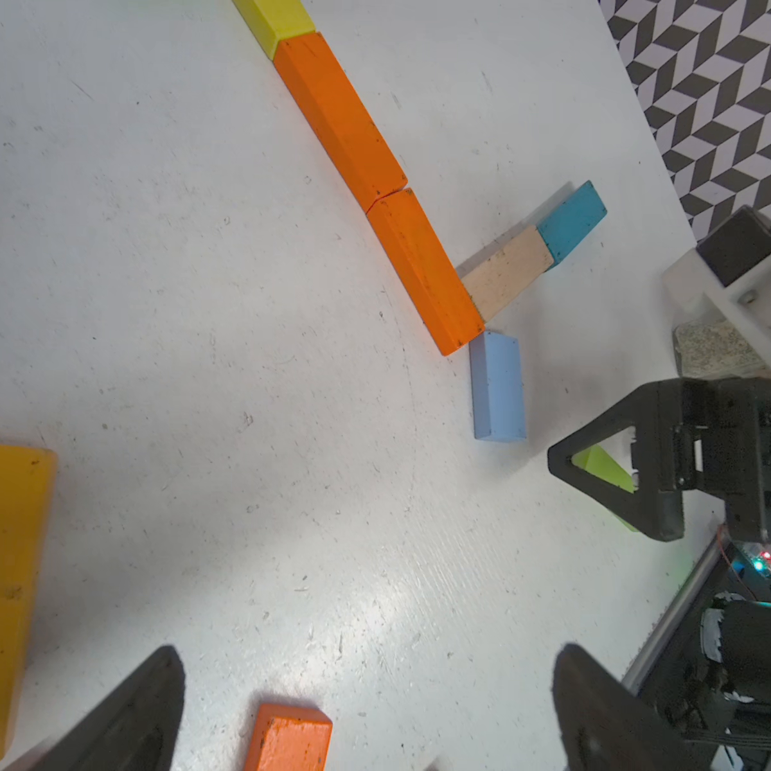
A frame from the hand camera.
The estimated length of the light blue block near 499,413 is 6.3 centimetres.
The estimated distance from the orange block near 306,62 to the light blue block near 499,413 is 21.1 centimetres.
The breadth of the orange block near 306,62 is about 3.1 centimetres.
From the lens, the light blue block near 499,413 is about 25.7 centimetres away.
